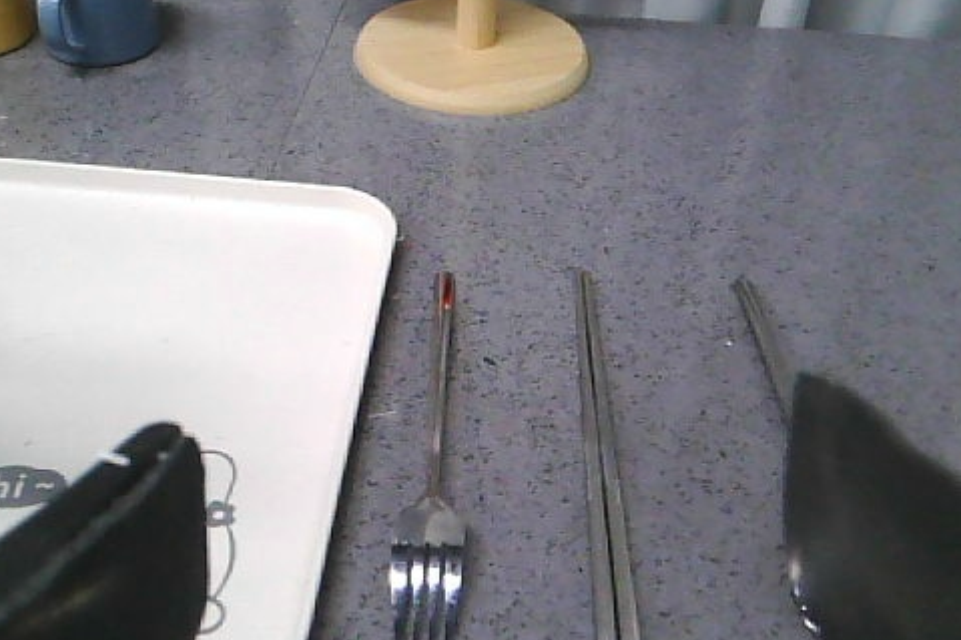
1. does the gripper need to shift right to line up with the long shiny silver utensil handle at (616, 618)
Yes or no?
Yes.
2. I'd like the distance from the camera to the tray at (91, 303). (in centimeters)
42.3 cm.
3. In which direction and by how much should the end effector translate sideways to align with the slim silver utensil handle at (442, 324) (centimeters)?
2.3 cm left.
